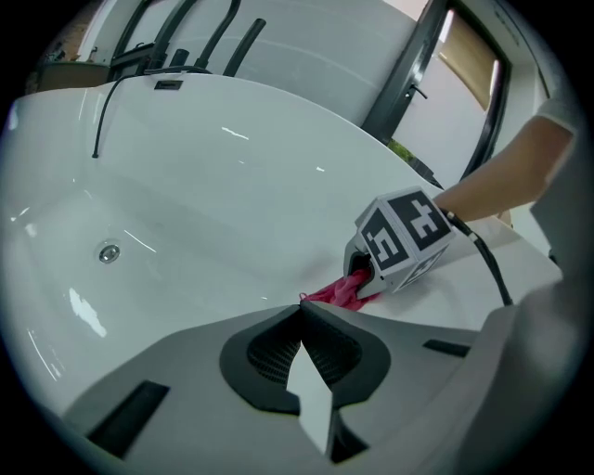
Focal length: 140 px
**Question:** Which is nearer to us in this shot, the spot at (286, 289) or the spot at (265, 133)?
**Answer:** Looks like the spot at (265, 133).

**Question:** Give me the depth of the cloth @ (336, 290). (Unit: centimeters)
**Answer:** Looks like 22.9 centimetres.

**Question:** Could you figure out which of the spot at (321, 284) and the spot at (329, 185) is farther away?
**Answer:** Looks like the spot at (321, 284).

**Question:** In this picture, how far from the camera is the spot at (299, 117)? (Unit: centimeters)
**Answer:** It's about 20.8 centimetres away.

